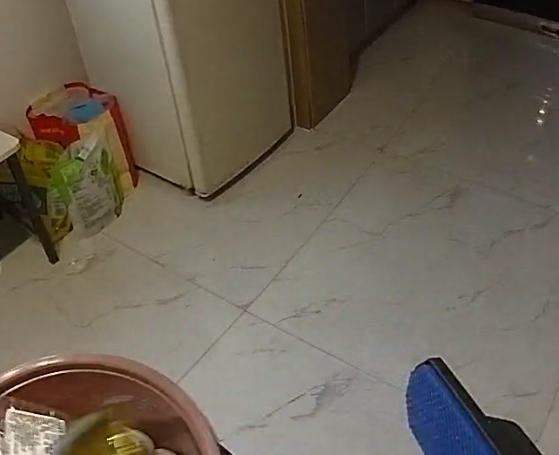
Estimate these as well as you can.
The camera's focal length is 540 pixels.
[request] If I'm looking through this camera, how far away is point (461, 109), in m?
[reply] 2.007 metres from the camera.
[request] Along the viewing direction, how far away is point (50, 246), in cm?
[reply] About 150.0 centimetres.
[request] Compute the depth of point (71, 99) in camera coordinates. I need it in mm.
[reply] The depth is 1663 millimetres.
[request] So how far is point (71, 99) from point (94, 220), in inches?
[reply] About 17.0 inches, straight-line.
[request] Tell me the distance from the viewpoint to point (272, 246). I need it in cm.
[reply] 153.2 centimetres.
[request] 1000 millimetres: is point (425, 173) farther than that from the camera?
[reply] Yes
